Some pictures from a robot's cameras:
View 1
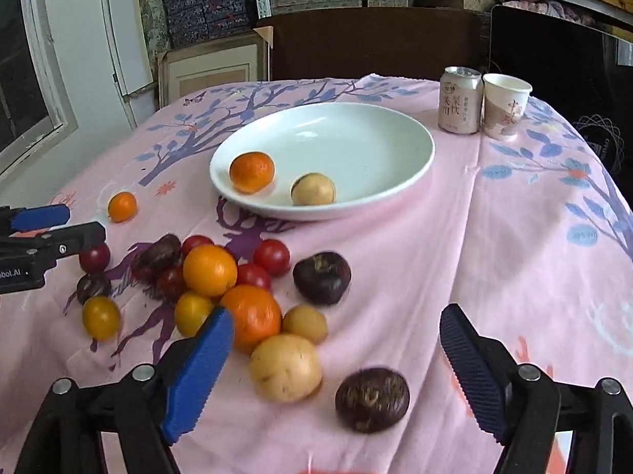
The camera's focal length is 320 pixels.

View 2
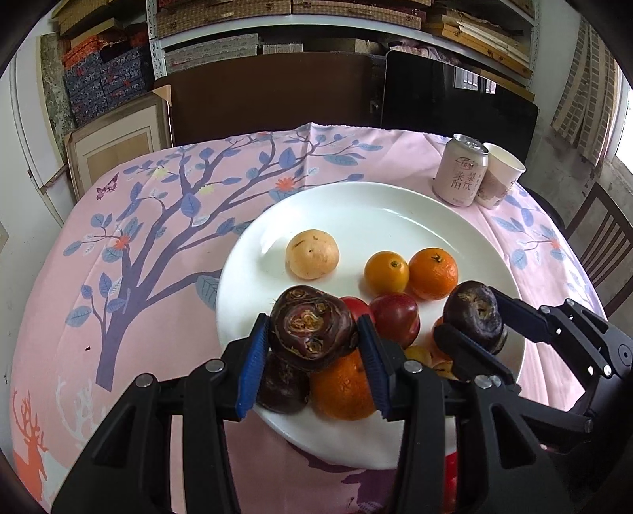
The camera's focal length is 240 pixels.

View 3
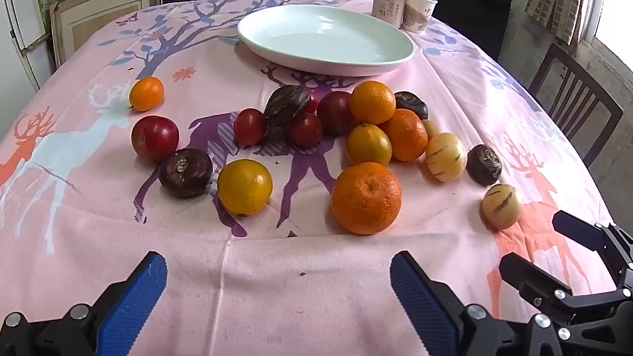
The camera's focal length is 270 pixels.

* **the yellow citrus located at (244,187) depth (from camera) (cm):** 17.0
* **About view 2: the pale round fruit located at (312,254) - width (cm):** 4.3
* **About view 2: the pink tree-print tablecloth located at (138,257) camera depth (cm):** 22.4
